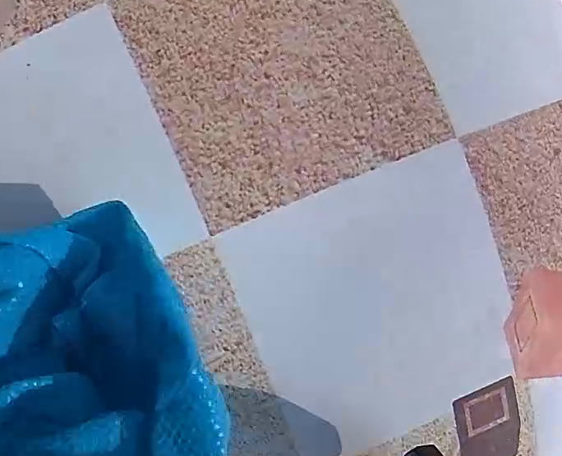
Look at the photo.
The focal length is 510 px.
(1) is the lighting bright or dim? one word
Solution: Bright
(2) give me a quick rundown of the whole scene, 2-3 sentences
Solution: A crumpled bright blue item, fabric-like with a shiny texture, sits at the lower left on a checkered surface of pale and speckled tan squares. At the lower right there's a pinkish piece and a dark piece, each marked with a square outline. Shadows fall across the surface near the blue item.
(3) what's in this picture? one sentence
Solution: A crumpled blue fabric-like item on a pale and speckled tan checkered surface, with a pink piece and a dark piece at the lower right.
(4) How much distance lies between the crumpled bright blue cloth at pixel column 45, row 407 and the point at pixel column 316, row 71, point to point? In inches, please. Tell me briefly.
Solution: They're about 3.4 inches apart.
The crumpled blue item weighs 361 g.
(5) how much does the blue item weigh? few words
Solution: 361 g
